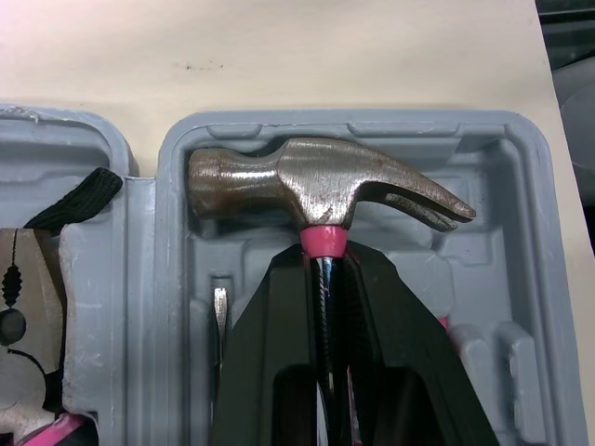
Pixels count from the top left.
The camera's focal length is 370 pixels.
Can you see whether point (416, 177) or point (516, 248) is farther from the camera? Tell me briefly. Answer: From the camera's viewpoint, the farther of point (416, 177) and point (516, 248) is point (516, 248).
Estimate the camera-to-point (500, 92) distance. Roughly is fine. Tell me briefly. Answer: In this image, the depth of point (500, 92) is roughly 13 centimeters.
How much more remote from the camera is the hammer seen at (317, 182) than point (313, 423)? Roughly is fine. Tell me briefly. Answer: The hammer seen at (317, 182) is more remote from the camera than point (313, 423) by 3 centimeters.
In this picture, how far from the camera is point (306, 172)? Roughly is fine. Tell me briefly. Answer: The z-distance from the camera to point (306, 172) is 10 centimeters.
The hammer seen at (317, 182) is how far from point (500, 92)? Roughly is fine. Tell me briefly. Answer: Taking depth into account, point (500, 92) and the hammer seen at (317, 182) are 9 centimeters apart.
